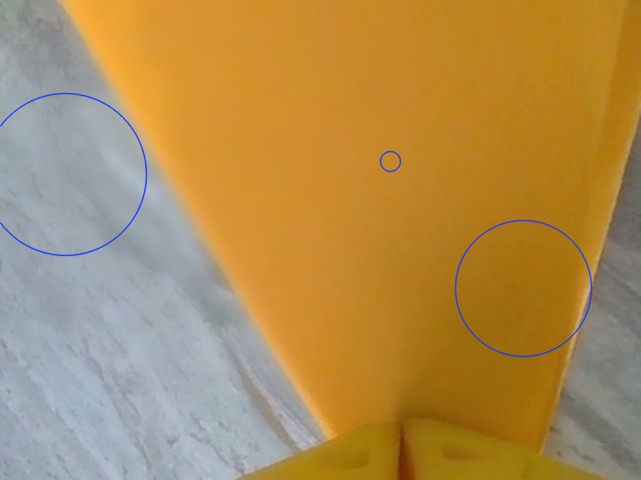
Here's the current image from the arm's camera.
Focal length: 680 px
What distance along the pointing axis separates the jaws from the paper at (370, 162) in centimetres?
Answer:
0.7 centimeters
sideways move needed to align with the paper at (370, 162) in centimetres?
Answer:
left by 0.5 centimeters
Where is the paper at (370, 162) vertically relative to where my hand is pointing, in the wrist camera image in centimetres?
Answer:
up by 4.1 centimeters
